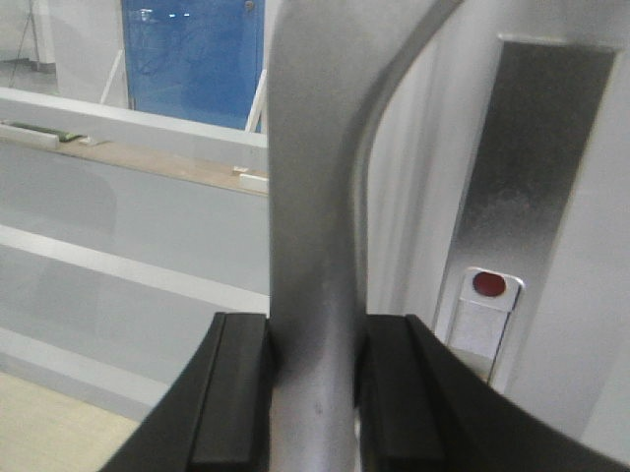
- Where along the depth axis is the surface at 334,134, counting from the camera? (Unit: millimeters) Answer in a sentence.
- The camera sees the surface at 334,134 at a depth of 78 millimeters.
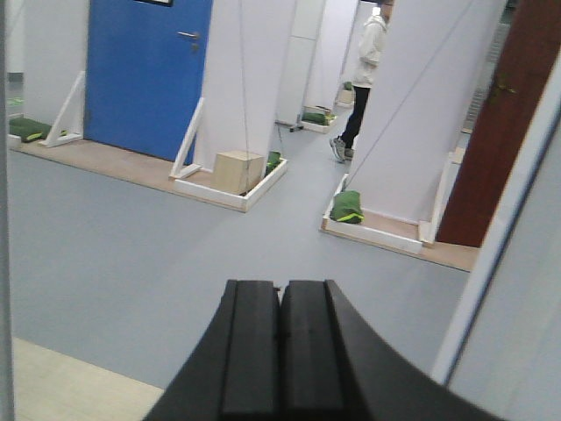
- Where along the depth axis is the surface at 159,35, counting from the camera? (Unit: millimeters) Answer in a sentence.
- The camera sees the surface at 159,35 at a depth of 3249 millimeters.
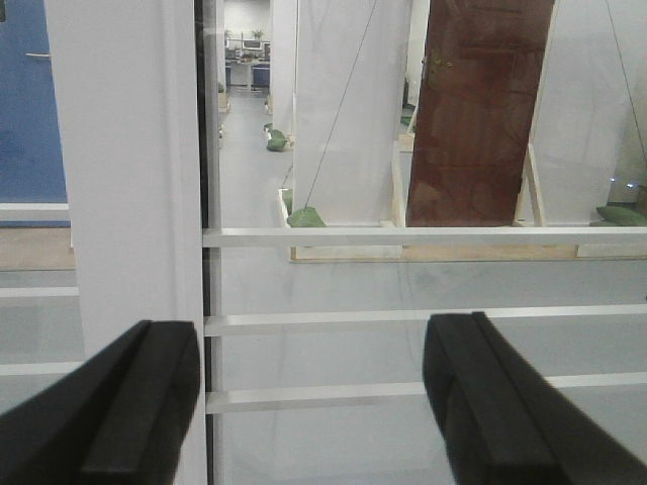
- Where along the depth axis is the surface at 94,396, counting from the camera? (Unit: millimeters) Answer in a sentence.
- The camera sees the surface at 94,396 at a depth of 83 millimeters.
